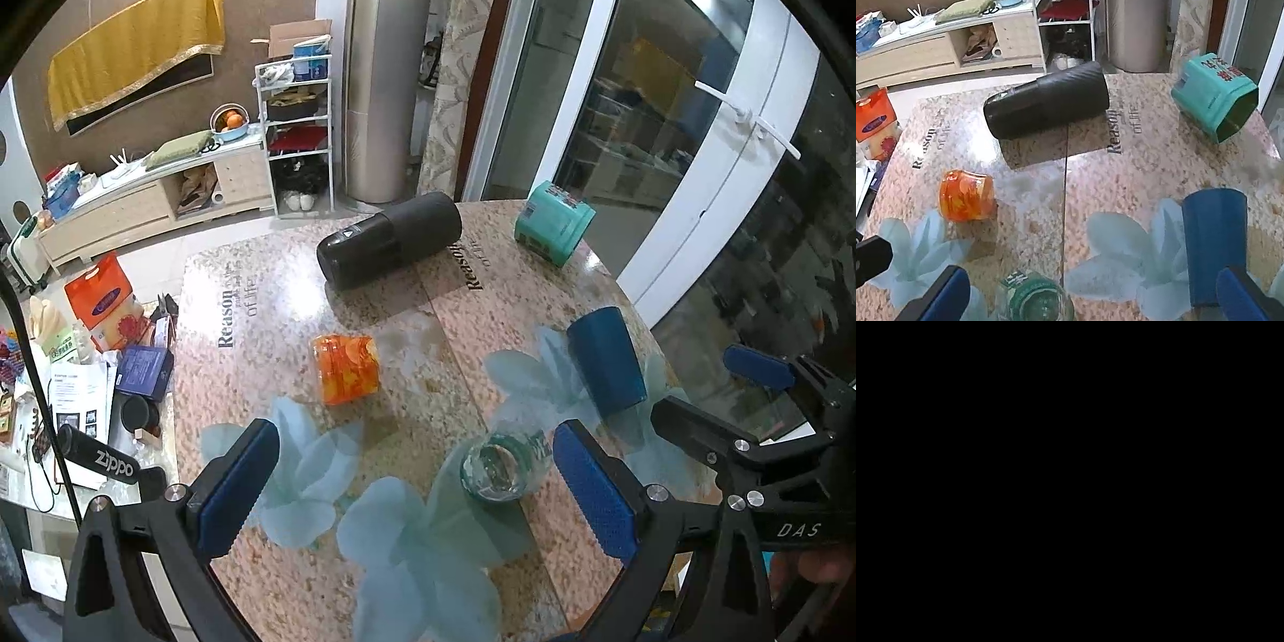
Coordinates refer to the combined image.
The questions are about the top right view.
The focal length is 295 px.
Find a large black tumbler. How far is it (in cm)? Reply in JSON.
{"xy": [1046, 105], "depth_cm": 39.2}
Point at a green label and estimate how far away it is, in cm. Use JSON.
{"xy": [1036, 307], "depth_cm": 28.9}
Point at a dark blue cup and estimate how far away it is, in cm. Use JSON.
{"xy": [1214, 240], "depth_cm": 26.6}
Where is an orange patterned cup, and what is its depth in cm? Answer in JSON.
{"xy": [965, 195], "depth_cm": 31.7}
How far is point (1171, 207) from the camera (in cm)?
35.9
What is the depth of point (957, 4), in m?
1.53
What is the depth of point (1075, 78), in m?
0.39
